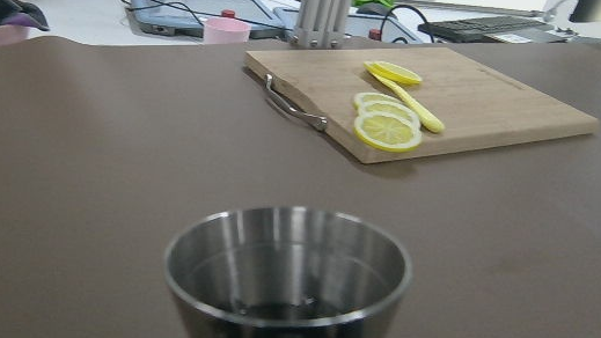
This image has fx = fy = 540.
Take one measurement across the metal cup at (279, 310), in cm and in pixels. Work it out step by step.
True span ≈ 4.1 cm
Edges: (178, 310), (394, 310)
Span in pixels = 394 - 178 = 216 px
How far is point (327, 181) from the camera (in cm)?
42.7
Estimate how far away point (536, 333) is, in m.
0.308
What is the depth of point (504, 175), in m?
0.481
